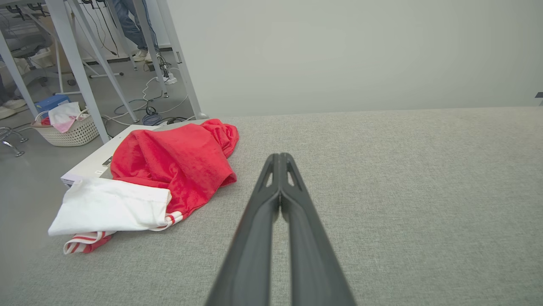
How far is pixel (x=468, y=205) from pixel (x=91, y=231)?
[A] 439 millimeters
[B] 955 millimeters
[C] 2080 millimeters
A
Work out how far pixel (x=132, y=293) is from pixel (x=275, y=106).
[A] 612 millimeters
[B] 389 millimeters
A
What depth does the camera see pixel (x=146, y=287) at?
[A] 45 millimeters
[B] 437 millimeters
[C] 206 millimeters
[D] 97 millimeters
C
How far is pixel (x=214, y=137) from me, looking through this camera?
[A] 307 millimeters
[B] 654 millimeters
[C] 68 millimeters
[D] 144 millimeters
A
